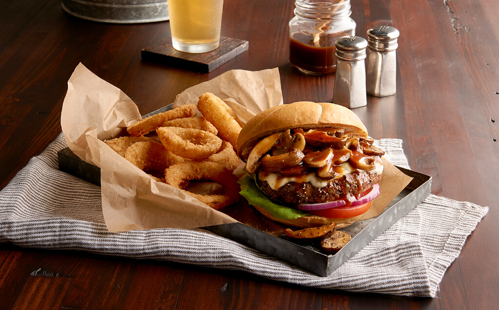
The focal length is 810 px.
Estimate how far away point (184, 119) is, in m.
0.826
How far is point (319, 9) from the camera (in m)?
0.994
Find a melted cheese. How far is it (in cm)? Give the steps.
Pixel: (311, 176)
Opposite edges: (260, 180), (382, 167)
Size in the image = sqrt((382 - 260)**2 + (180 - 167)**2) = 123 px
Physical size ~ 10.4 cm
Depth = focal length * physical size / size in the image = 810 * 10.4 / 123 = 68.5 cm
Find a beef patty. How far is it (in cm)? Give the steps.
Pixel: (321, 193)
Opposite edges: (267, 196), (378, 181)
Size in the image = sqrt((378 - 267)**2 + (196 - 181)**2) = 112 px
Physical size ~ 9.4 cm
Depth = focal length * physical size / size in the image = 810 * 9.4 / 112 = 68.0 cm
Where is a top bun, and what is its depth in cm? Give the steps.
Pixel: (297, 120)
Opposite edges: (241, 130), (355, 114)
Size in the image = sqrt((355 - 241)**2 + (130 - 114)**2) = 115 px
Physical size ~ 10.2 cm
Depth = focal length * physical size / size in the image = 810 * 10.2 / 115 = 71.8 cm
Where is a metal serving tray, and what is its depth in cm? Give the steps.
Pixel: (285, 244)
Opposite edges: (60, 169), (382, 232)
Size in the image = sqrt((382 - 60)**2 + (232 - 169)**2) = 328 px
Physical size ~ 27.0 cm
Depth = focal length * physical size / size in the image = 810 * 27.0 / 328 = 66.7 cm
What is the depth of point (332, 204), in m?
0.680
